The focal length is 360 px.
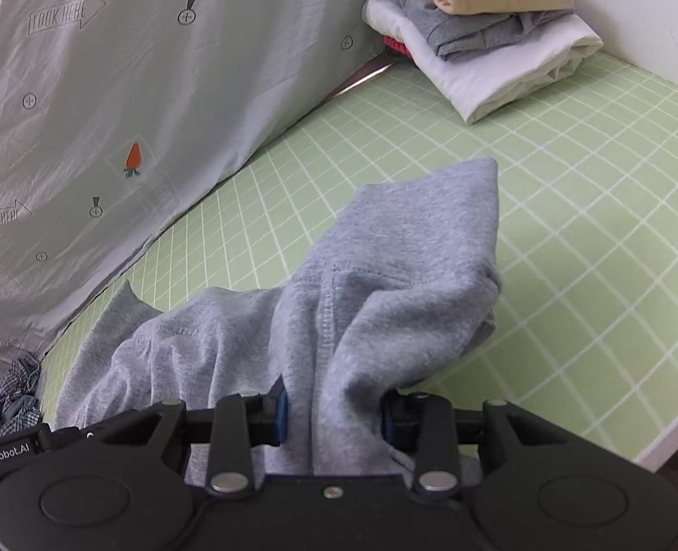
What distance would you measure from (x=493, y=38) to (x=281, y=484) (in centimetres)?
47.5

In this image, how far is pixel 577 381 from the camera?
18.6cm

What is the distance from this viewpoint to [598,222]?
23.9 cm

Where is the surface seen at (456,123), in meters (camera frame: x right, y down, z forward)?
(0.147, -0.192, 0.404)

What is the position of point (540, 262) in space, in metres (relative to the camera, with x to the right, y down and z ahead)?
(0.157, -0.012, 0.248)

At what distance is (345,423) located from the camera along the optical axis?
99 millimetres

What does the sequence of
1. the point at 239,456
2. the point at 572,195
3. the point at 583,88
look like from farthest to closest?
the point at 583,88 > the point at 572,195 > the point at 239,456

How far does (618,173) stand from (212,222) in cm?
55.2

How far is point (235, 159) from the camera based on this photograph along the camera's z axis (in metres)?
0.60

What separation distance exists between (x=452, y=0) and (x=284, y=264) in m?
0.36

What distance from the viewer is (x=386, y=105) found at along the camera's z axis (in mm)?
516

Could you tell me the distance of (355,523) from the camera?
1.79 inches

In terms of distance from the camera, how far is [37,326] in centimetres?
68.0

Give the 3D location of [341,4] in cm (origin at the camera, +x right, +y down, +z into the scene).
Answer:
(0.4, -44.9, 46.7)

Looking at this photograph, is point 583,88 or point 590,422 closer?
point 590,422

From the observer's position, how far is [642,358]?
16.8cm

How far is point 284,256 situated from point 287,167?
0.647 feet

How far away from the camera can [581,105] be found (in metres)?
0.32

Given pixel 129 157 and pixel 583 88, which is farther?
pixel 129 157

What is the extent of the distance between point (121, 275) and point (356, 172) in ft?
1.73

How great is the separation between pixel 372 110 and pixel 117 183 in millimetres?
470

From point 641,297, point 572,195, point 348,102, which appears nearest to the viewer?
point 641,297
